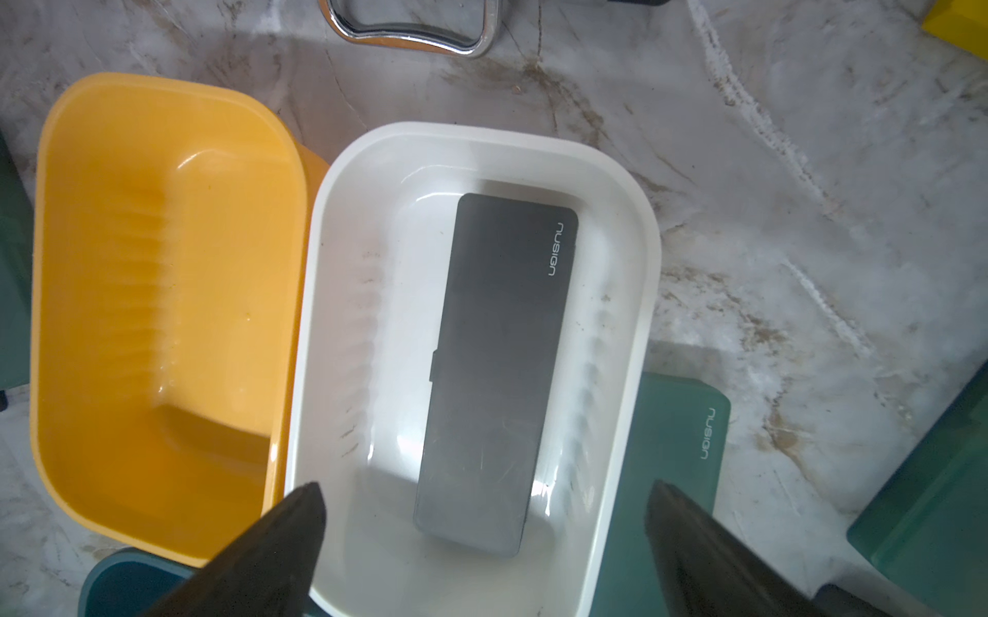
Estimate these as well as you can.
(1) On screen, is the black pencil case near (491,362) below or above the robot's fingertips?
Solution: The black pencil case near (491,362) appears above the robot's fingertips in the 2D image.
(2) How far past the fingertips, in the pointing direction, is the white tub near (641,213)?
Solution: Around 8 cm forward.
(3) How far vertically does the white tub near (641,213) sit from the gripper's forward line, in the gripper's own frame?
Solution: I'd say 6 cm up.
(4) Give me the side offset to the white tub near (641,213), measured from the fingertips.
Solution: My estimate is 6 cm to the right.
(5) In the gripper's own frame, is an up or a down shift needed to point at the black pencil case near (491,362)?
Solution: Shift down.
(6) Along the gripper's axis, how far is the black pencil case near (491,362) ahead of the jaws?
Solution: The black pencil case near (491,362): 10 cm.
